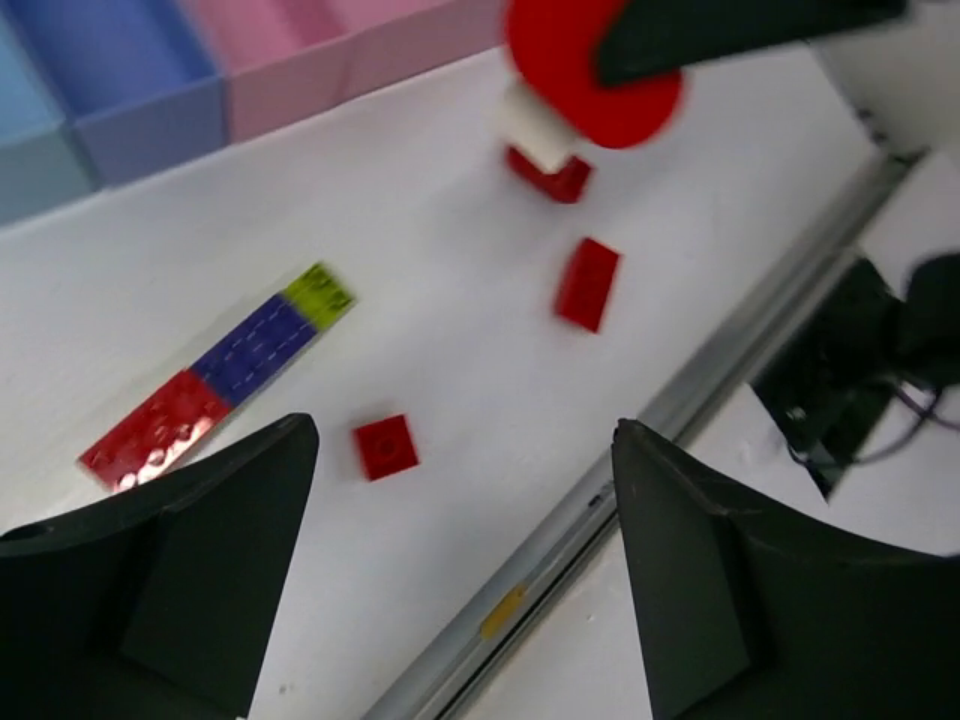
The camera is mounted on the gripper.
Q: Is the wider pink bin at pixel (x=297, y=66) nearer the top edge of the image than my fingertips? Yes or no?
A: Yes
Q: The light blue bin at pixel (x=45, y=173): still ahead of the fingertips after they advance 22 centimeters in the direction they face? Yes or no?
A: No
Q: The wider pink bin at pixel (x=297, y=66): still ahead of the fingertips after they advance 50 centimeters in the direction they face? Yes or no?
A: No
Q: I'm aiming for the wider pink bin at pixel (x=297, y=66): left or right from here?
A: Left
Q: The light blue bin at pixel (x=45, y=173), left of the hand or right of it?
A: Left
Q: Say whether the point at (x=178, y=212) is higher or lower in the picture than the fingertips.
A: Higher
